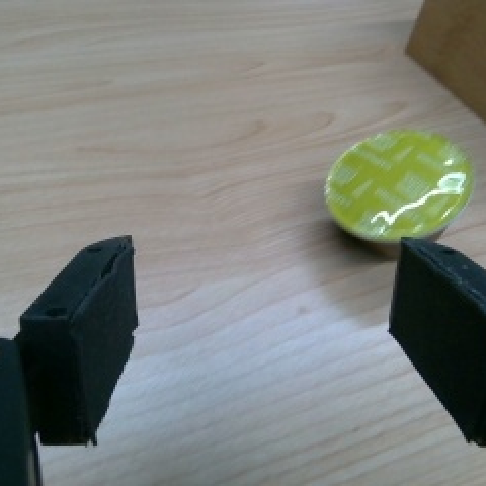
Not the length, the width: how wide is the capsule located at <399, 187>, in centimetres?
It's about 5.0 cm across.

